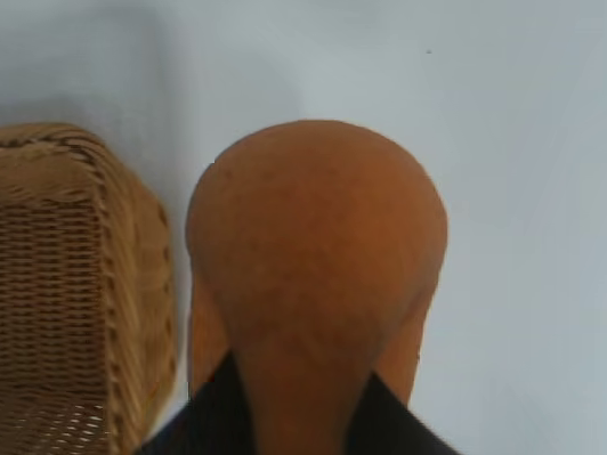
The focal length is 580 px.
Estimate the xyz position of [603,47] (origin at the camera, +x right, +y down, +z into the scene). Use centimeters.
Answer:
(14.8, -9.0, 29.3)

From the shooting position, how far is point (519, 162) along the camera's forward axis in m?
0.30

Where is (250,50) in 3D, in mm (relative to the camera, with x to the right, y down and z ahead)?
(-31, -104, 339)

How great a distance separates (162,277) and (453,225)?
0.16 m

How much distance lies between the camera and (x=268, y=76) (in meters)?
0.34

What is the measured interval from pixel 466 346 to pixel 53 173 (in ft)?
0.80

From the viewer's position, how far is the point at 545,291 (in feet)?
0.99

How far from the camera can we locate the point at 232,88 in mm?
342

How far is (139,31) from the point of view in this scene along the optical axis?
35.8 cm

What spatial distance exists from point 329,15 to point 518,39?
0.10 meters

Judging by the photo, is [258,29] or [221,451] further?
[258,29]

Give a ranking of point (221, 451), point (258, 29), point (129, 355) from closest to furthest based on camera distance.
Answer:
point (221, 451)
point (129, 355)
point (258, 29)

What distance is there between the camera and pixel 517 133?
30.5cm

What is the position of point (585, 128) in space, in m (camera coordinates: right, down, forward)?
(0.141, -0.050, 0.296)

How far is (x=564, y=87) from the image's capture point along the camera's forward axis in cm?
29.8

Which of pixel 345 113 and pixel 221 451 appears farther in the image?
pixel 345 113

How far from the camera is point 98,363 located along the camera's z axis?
1.209ft

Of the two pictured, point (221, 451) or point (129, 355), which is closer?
point (221, 451)

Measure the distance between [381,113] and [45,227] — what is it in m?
0.23

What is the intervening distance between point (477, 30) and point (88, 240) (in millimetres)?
259

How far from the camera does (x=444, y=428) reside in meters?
0.32

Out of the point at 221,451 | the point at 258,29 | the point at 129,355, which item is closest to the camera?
the point at 221,451

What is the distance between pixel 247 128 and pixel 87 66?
116 mm
